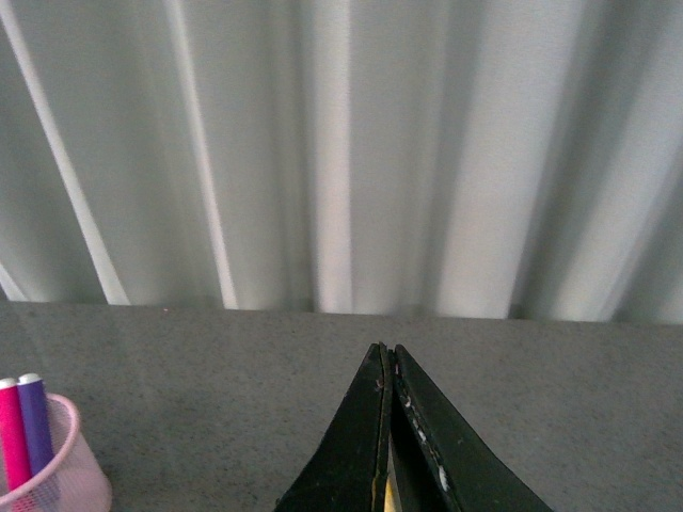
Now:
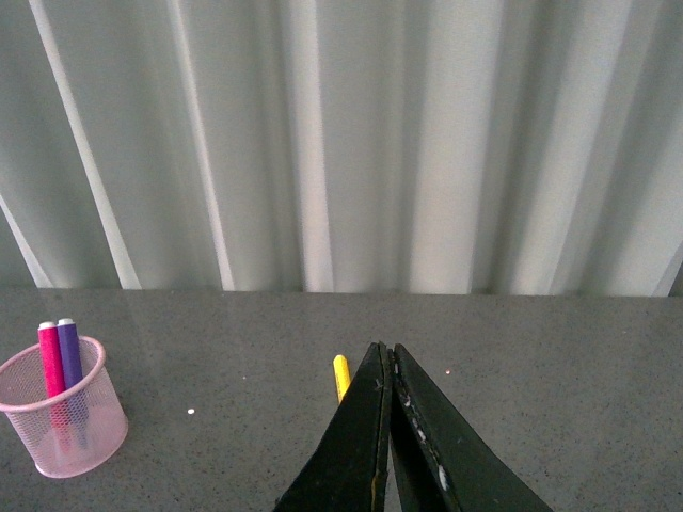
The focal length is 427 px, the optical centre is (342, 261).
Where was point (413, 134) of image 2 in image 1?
[454, 136]
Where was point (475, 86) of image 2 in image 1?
[540, 81]
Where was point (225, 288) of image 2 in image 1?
[227, 306]
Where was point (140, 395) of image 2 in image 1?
[127, 451]
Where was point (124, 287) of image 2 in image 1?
[109, 302]
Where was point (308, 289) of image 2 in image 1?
[323, 309]
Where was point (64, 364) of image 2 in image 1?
[28, 434]
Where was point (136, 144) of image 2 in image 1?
[121, 140]
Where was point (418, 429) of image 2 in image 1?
on the gripper
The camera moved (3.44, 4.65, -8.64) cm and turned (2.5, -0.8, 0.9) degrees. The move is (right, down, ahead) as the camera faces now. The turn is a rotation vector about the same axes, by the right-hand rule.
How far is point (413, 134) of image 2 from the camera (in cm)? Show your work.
In image 1: (454, 136)
Lens distortion: small
With the camera's turn undone = (454, 136) rotated by (-2.5, 0.8, -0.9) degrees = (457, 154)
Parallax in x = 457 - 413 = 44 px
Pixels from centre = 457 - 342 = 115 px
Depth = (focal length * move right - pixels from centre * move ahead) / parallax = (427 * 3.44 - 115 * (-8.64)) / 44 = (1468.88 - (-993.6)) / 44 = 2462.48 / 44 = 56.0 cm
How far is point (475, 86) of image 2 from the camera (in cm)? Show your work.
In image 1: (540, 81)
Lens distortion: small
With the camera's turn undone = (540, 81) rotated by (-2.5, 0.8, -0.9) degrees = (541, 98)
Parallax in x = 541 - 475 = 66 px
Pixels from centre = 541 - 342 = 199 px
Depth = (focal length * move right - pixels from centre * move ahead) / parallax = (427 * 3.44 - 199 * (-8.64)) / 66 = (1468.88 - (-1719.36)) / 66 = 3188.24 / 66 = 48.3 cm
